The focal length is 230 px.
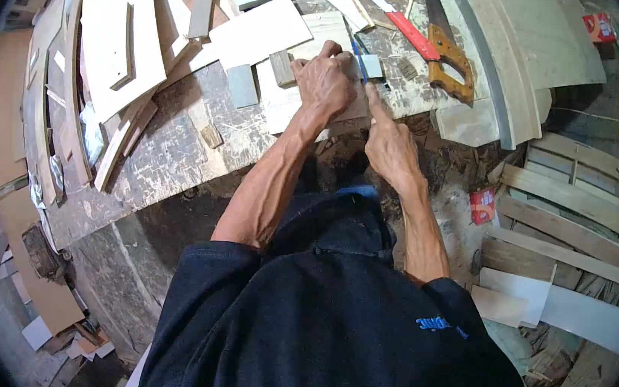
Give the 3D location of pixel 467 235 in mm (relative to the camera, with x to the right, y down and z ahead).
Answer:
(1201, 323, 1446)

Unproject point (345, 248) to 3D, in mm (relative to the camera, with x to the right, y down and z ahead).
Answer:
(60, 93, 381)

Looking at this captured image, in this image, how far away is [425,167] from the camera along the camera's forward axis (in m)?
1.308

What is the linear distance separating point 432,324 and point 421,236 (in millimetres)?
140

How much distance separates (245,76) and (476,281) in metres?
2.250

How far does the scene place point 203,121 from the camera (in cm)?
39.5

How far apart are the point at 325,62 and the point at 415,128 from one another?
115.4cm

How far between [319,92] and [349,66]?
0.105m

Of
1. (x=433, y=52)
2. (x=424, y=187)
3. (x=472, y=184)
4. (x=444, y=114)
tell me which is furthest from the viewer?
(x=472, y=184)

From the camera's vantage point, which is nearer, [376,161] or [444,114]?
[376,161]

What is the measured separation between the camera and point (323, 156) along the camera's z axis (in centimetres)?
126.2

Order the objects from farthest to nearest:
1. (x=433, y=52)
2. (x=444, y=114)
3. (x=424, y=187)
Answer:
(x=444, y=114), (x=433, y=52), (x=424, y=187)

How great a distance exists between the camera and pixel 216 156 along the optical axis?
16.21 inches

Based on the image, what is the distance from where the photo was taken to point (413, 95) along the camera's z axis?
39.0cm

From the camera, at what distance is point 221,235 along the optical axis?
0.888 feet

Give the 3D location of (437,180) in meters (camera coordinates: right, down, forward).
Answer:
(0.826, -0.081, 1.332)

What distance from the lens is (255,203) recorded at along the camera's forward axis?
274 millimetres

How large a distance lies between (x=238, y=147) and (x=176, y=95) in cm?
17.6

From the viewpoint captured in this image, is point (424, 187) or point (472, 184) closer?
point (424, 187)

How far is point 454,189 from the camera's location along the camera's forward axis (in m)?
1.338

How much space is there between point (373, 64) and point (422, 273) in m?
0.356

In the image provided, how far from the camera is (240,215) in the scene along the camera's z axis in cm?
26.9

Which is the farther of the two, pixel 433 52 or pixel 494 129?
pixel 494 129
